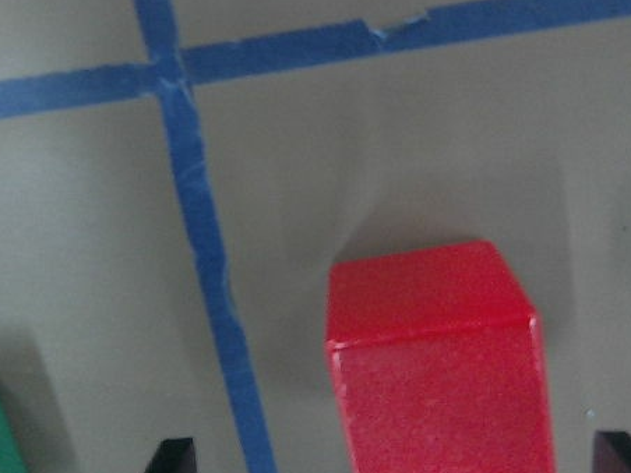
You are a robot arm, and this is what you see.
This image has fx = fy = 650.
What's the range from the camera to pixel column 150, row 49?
around 0.174 m
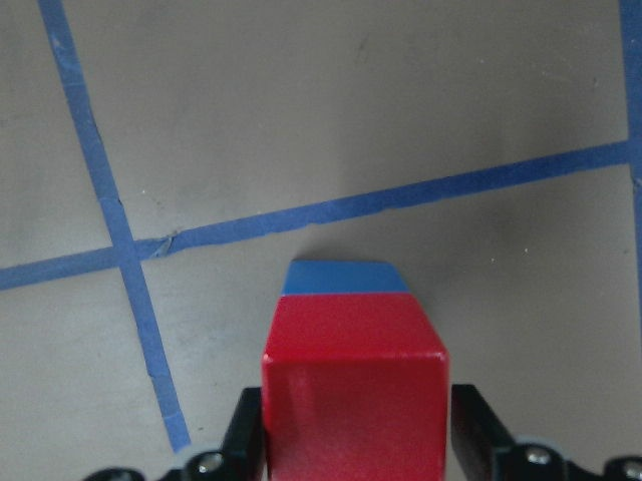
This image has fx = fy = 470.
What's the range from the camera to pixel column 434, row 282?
around 0.218 m
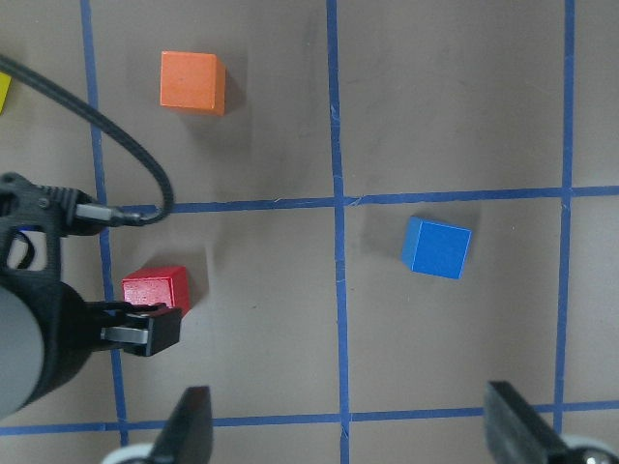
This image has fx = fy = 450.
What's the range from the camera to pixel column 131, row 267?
around 0.475 m
